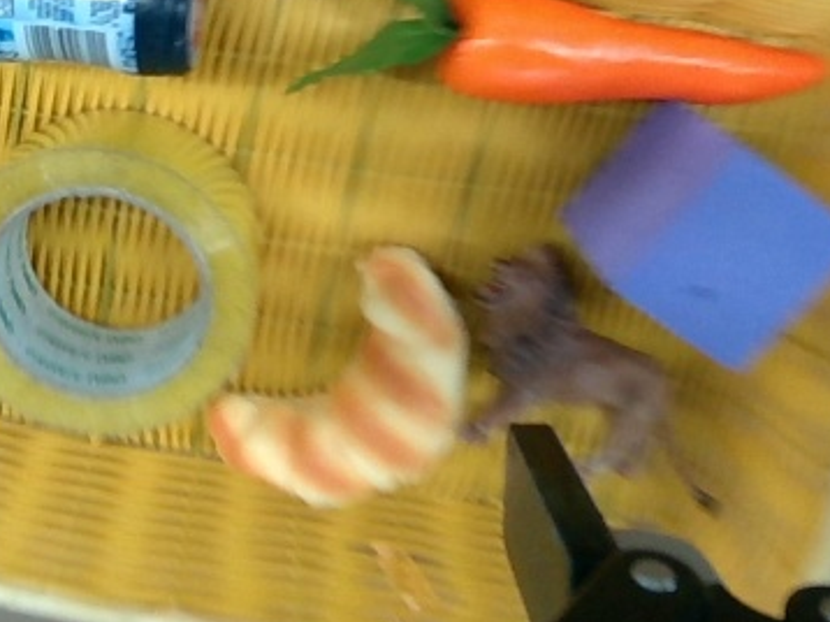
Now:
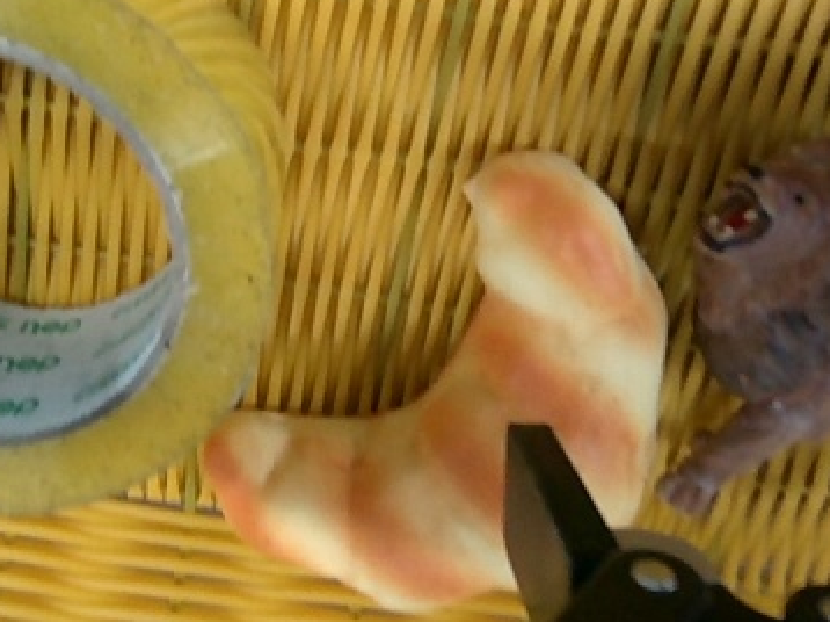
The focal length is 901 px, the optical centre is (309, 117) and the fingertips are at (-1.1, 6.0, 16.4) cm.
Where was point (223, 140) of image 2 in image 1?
[230, 240]
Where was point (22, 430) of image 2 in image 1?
[118, 391]
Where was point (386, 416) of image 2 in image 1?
[314, 395]
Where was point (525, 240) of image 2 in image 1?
[388, 295]
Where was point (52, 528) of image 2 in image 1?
[116, 463]
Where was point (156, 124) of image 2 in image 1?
[199, 234]
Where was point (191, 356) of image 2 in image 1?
[212, 352]
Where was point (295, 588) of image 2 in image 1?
[259, 498]
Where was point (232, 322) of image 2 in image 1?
[234, 335]
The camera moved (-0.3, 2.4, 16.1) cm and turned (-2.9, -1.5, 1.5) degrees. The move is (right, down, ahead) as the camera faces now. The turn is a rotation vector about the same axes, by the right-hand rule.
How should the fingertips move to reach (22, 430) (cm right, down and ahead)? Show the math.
Match in image 1: (118, 391)
Lens distortion: small
Without the rotation = (118, 391) rotated by (2.9, 1.5, -1.5) degrees = (152, 345)
Disparity in x = 152 − 22 = 130 px
Pixels from centre = 152 − 309 = -157 px
Depth = (focal length × move right − pixels from centre × move ahead) ÷ disparity = (901 × (-0.3) − (-157) × 16.1) ÷ 130 = (-270.3 − (-2527.7)) ÷ 130 = 2257.4 ÷ 130 = 17.4 cm
Right of the camera = (x − centre x) × depth ÷ focal length = (22 − 309) × 17.4 ÷ 901 = -5.5 cm
Down from the camera = (y − centre y) × depth ÷ focal length = (430 − 117) × 17.4 ÷ 901 = 6.0 cm
From the fingertips = (right, down, depth) − fingertips = (-5.5, 6.0, 17.4) − (-1.1, 6.0, 16.4) = (-4.4, 0.0, 1.0) cm
Between the fingers? maybe
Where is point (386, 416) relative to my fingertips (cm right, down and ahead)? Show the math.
Match in image 1: (314, 395)
Lens distortion: small
Without the rotation = (314, 395) rotated by (2.9, 1.5, -1.5) degrees = (344, 345)
Disparity in y = 345 − 416 = -71 px
Pixels from centre = 345 − 117 = 228 px
Depth = (focal length × move down − pixels from centre × move ahead) ÷ disparity = (901 × 2.4 − 228 × 16.1) ÷ (-71) = (2162.4 − 3670.8) ÷ (-71) = -1508.4 ÷ (-71) = 21.2 cm
Right of the camera = (x − centre x) × depth ÷ focal length = (386 − 309) × 21.2 ÷ 901 = 1.8 cm
Down from the camera = (y − centre y) × depth ÷ focal length = (416 − 117) × 21.2 ÷ 901 = 7.0 cm
From the fingertips = (right, down, depth) − fingertips = (1.8, 7.0, 21.2) − (-1.1, 6.0, 16.4) = (2.9, 1.0, 4.8) cm
Between the fingers? no
